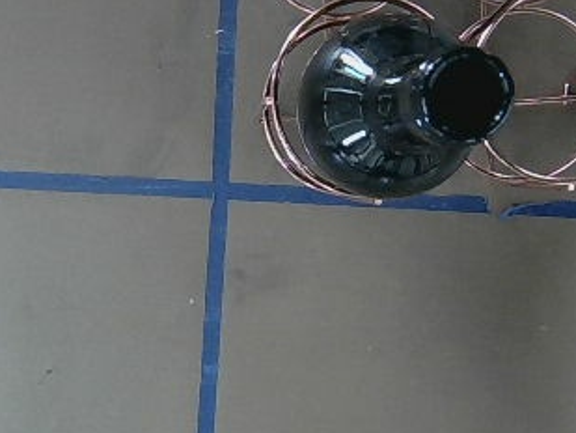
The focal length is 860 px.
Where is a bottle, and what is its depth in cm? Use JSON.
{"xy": [390, 133], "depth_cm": 30.2}
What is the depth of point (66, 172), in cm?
48.6
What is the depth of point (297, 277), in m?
0.49
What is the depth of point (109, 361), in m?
0.50
